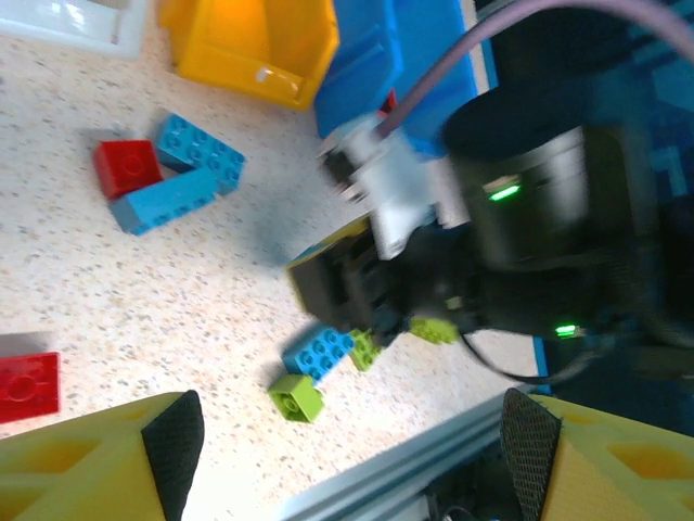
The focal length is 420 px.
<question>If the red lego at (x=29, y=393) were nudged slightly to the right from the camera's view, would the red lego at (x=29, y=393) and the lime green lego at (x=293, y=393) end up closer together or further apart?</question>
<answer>closer together</answer>
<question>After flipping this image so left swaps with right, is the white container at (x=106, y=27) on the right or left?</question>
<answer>right</answer>
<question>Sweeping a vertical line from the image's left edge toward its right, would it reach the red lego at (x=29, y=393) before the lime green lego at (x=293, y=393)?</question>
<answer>yes</answer>
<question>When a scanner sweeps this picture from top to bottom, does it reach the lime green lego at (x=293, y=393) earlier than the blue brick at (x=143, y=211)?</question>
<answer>no</answer>
